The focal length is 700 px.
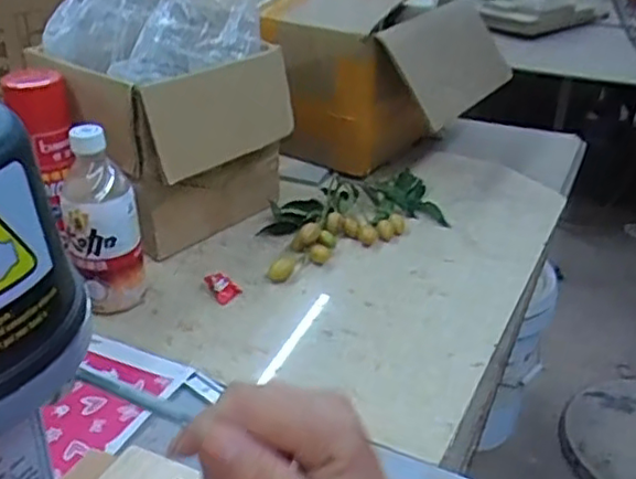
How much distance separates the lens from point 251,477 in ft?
0.833

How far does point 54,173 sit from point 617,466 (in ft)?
4.142

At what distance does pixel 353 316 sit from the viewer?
0.711 meters

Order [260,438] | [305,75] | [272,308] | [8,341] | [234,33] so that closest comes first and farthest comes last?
[8,341] < [260,438] < [272,308] < [234,33] < [305,75]

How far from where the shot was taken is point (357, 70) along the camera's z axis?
2.802 feet

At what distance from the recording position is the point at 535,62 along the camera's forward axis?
1688 millimetres

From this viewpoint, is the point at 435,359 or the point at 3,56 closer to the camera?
the point at 435,359

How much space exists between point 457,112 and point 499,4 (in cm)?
88.3

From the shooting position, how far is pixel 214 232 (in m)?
0.851

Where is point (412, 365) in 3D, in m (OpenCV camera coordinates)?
(0.087, 0.116, 0.642)

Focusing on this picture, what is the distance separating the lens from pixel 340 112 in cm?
94.2

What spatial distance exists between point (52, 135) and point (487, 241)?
510 mm

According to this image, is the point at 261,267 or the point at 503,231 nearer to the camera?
the point at 261,267

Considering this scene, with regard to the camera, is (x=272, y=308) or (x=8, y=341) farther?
(x=272, y=308)

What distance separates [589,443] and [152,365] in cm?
116.9

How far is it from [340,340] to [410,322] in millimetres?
78

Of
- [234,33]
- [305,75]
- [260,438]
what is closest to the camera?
[260,438]

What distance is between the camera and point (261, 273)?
0.777 metres

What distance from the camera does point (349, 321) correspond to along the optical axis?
70.2 cm

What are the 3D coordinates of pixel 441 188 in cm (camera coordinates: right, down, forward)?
(16.9, -7.0, 95.7)

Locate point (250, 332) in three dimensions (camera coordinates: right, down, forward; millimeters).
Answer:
(-66, 91, 685)

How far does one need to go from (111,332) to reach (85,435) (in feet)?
0.401

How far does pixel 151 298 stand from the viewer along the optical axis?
2.379 ft
